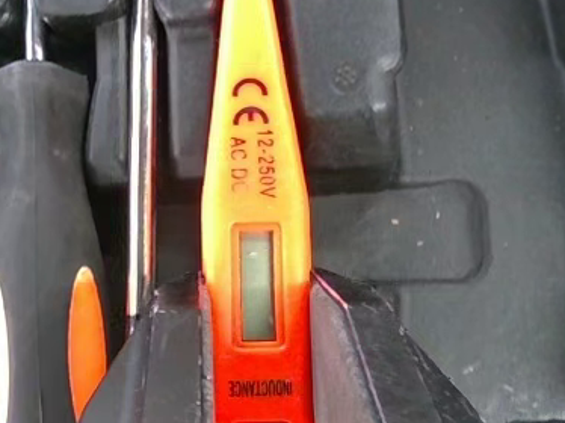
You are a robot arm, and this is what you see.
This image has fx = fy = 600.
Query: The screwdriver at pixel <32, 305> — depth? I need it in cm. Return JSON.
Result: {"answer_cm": 9.5}
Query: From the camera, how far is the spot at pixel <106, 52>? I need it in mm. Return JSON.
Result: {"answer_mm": 110}
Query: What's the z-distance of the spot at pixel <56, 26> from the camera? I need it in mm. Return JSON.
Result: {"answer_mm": 111}
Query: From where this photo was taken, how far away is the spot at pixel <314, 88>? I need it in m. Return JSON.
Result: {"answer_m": 0.101}
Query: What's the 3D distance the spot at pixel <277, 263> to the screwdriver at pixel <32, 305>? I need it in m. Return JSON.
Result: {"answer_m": 0.042}
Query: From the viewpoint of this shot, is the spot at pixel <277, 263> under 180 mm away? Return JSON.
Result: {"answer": true}
